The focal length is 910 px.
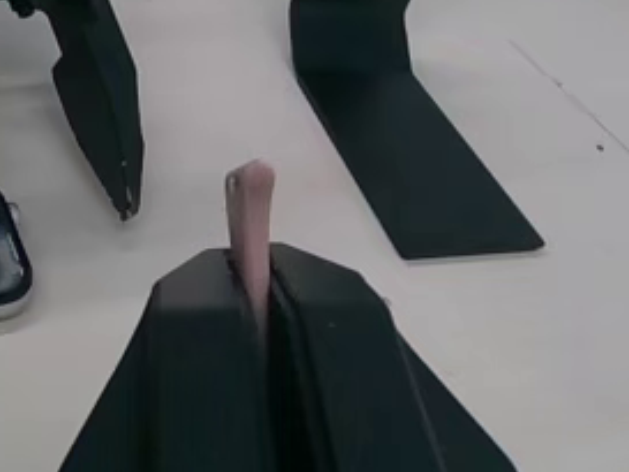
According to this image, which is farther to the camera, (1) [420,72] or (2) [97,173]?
(1) [420,72]

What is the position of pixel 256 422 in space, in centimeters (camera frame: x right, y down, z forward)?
(-0.4, 1.3, 6.6)

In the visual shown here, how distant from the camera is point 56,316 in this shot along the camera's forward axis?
0.215 m

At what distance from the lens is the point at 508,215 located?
310 mm

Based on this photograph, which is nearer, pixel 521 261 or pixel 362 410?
pixel 362 410

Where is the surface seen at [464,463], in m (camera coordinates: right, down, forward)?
(0.011, 0.017, 0.071)

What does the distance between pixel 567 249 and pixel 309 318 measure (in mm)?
249

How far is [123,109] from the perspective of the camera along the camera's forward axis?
9.36 inches

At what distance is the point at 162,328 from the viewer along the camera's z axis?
0.073 meters

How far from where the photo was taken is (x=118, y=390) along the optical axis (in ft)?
0.243

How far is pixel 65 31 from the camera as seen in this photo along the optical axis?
245 millimetres

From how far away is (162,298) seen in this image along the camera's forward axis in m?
0.078

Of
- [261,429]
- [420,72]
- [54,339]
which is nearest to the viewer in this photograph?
[261,429]

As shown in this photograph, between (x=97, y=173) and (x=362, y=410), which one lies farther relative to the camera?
(x=97, y=173)

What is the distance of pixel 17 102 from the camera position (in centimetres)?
26.4

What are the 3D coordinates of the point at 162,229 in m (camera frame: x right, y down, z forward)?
(-0.042, -0.002, 0.249)

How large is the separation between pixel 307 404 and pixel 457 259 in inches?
8.75

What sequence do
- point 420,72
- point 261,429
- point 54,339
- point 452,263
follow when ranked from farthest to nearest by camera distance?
1. point 420,72
2. point 452,263
3. point 54,339
4. point 261,429

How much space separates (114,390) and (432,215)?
0.751 feet

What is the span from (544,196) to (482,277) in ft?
0.193

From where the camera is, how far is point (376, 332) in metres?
0.076

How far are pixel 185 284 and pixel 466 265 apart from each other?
8.40 inches
